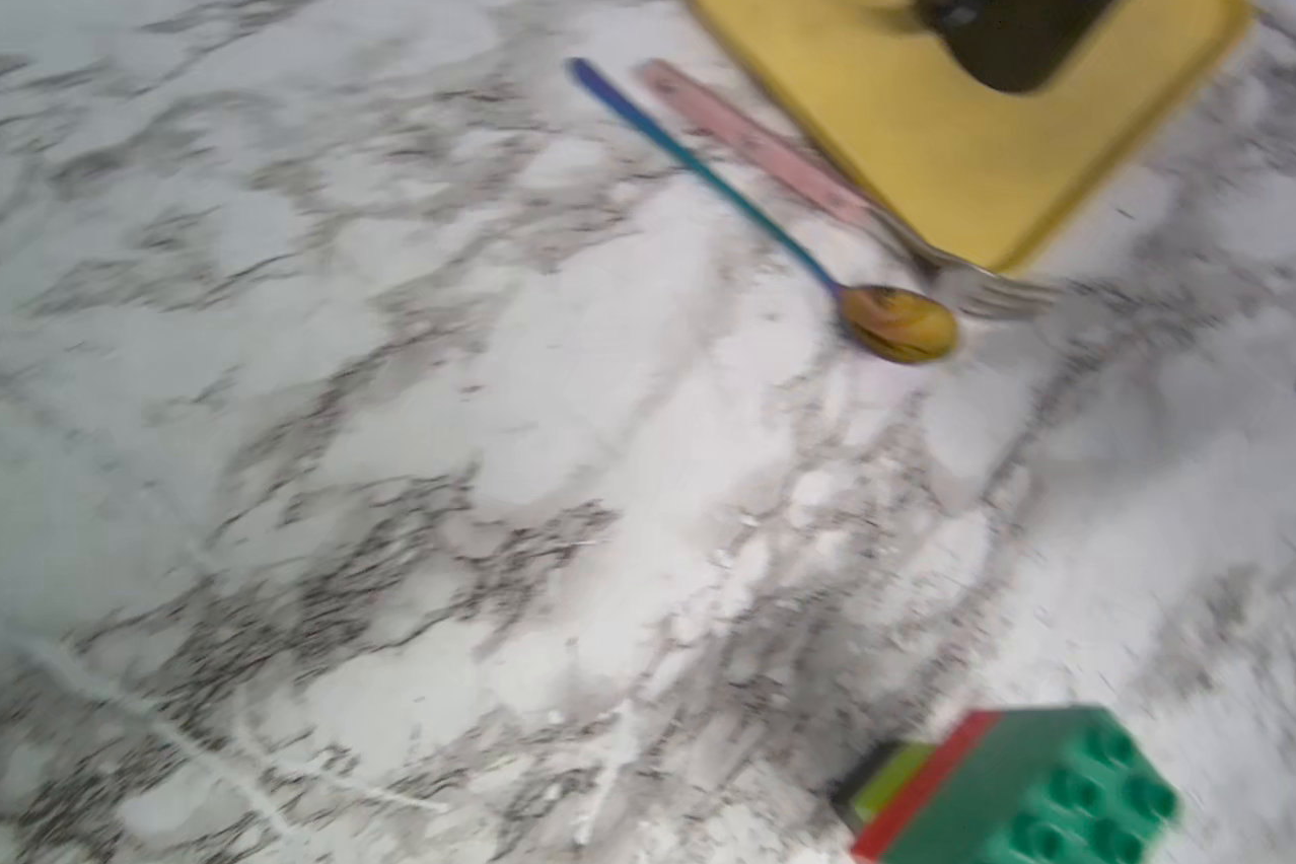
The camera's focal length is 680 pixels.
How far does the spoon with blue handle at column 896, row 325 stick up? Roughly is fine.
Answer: 2 centimeters
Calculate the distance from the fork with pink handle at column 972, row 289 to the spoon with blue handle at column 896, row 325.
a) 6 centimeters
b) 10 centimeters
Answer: a
